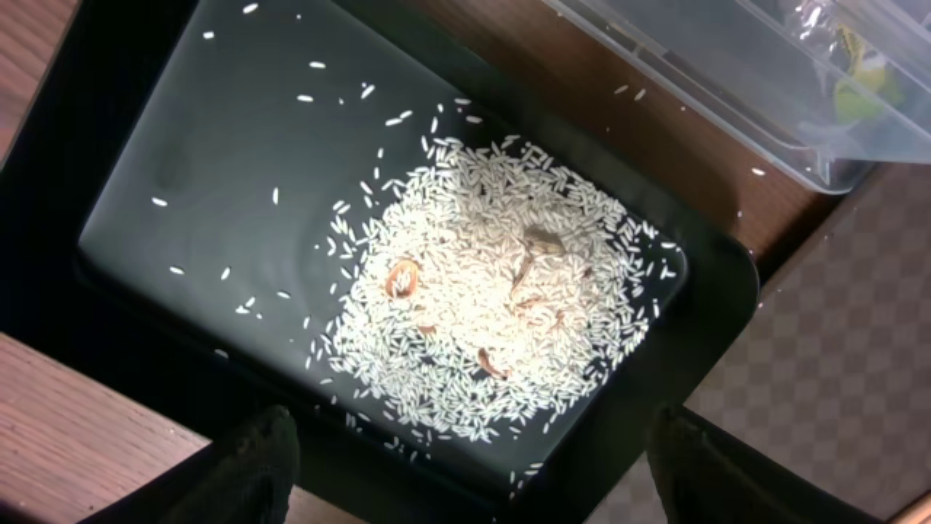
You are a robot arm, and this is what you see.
Prompt: How far do I need to slide sideways to line up with the black tray seen at (227, 143) in inches?
Response: 4.1 inches left

Prompt: Seen from my wrist camera, is the black tray seen at (227, 143) above or below my line, and how far in inches?
Response: 1.1 inches up

